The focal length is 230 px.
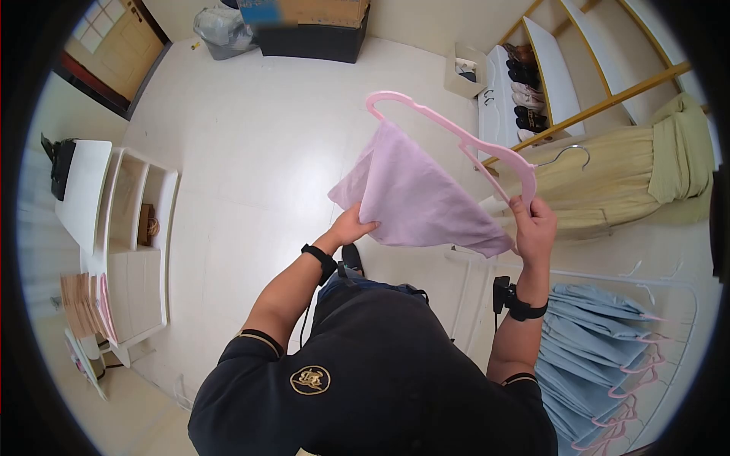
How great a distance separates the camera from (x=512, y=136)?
111.0 centimetres

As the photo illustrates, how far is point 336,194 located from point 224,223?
1.04 meters

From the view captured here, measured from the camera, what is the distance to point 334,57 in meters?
1.40

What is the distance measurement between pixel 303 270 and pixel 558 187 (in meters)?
0.85

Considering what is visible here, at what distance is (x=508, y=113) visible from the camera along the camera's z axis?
1.15 m

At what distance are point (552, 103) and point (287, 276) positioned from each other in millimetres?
1220

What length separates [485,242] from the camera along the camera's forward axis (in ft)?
1.35

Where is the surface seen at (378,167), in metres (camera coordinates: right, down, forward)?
(0.009, -0.094, 0.382)

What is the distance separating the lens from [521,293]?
310mm

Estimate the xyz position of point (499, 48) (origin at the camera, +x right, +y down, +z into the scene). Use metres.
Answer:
(0.912, -1.265, 1.142)

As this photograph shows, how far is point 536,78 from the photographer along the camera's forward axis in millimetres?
1063

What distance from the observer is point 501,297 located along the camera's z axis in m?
0.35

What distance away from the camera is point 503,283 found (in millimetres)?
352

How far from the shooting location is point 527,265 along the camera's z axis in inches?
11.66

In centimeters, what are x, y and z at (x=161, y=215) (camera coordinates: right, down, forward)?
(-149.8, -6.0, 114.2)

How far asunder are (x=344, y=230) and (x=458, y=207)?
0.25 m

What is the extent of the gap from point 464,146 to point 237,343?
395mm

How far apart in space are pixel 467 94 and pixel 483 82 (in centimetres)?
16.6
